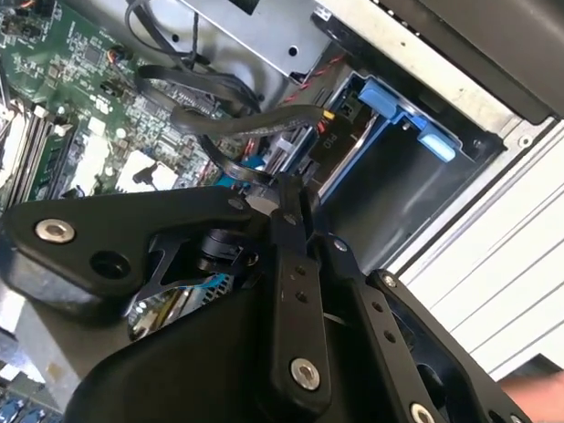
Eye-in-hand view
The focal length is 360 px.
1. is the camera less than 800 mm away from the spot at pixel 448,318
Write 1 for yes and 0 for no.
1
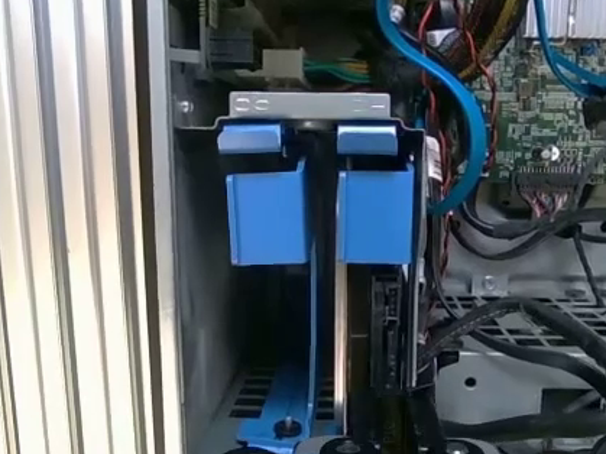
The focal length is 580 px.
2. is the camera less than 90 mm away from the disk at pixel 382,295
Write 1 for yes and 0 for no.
0
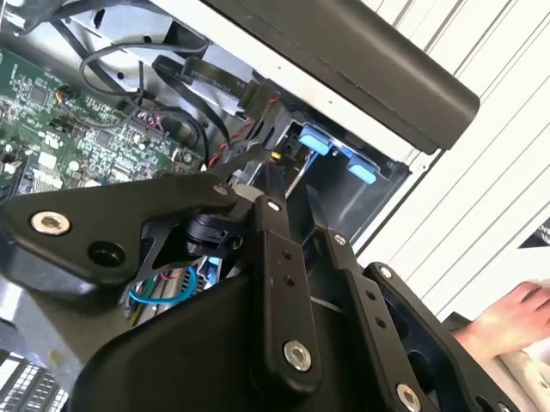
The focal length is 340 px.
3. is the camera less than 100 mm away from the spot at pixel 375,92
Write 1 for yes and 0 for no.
0
